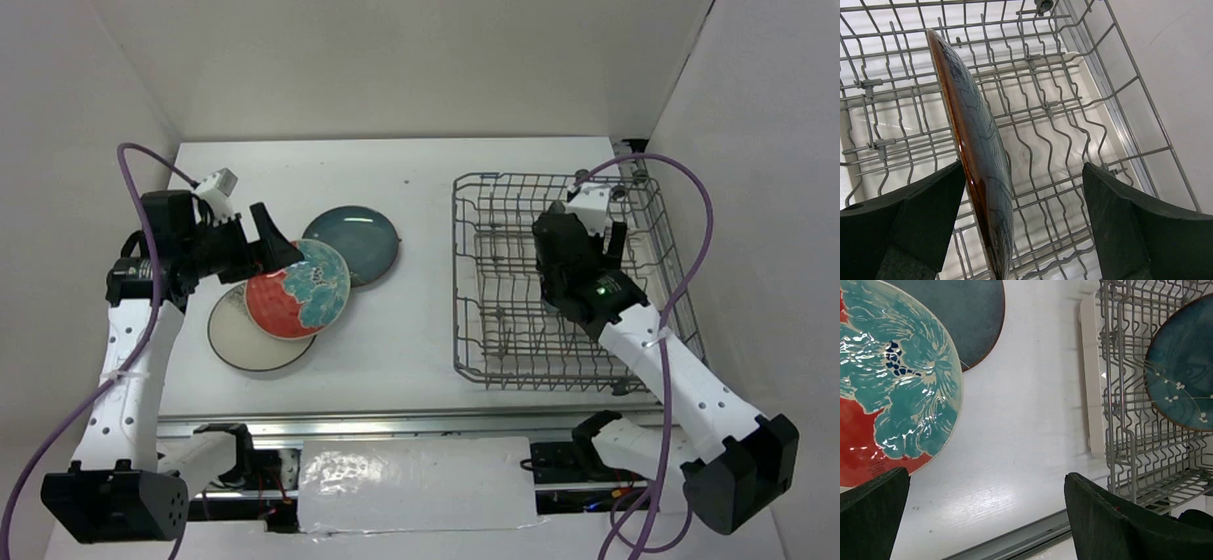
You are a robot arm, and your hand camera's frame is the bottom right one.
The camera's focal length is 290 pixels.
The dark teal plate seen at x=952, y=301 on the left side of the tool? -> yes
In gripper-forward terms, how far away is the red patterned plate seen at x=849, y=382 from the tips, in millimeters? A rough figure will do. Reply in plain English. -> For the fingertips to be even with the red patterned plate seen at x=849, y=382, the arm must advance 159 mm.
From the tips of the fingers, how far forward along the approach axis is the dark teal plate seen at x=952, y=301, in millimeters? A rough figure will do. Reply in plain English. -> Projected onto the approach axis, the distance from the fingertips to the dark teal plate seen at x=952, y=301 comes to 303 mm.
